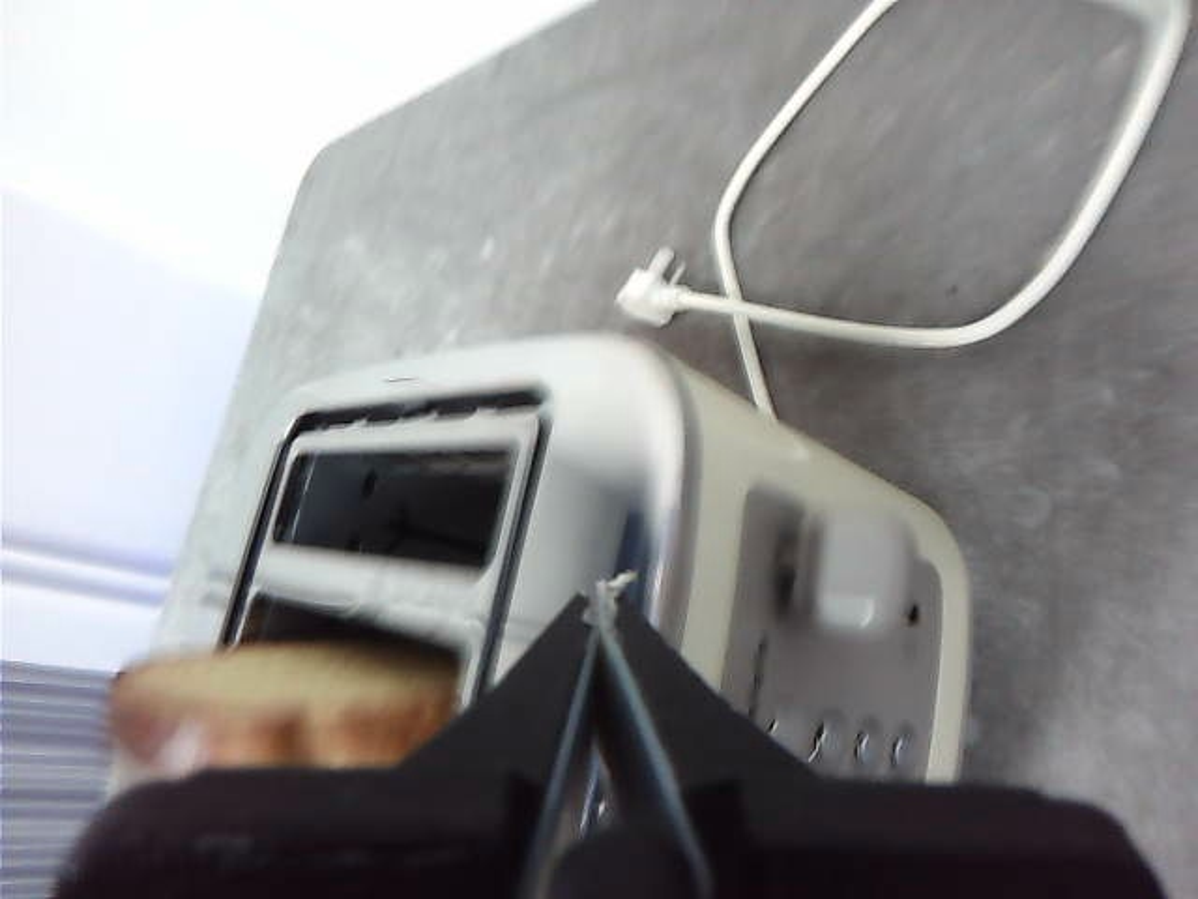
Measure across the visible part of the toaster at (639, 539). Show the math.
True size ≈ 27.6 cm
Opposite edges: (255, 467), (968, 601)
Size in the image = √((968 − 255)² + (601 − 467)²) = 725 px
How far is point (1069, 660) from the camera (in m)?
0.285
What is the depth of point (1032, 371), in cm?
32.3
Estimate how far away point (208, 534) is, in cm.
88.2
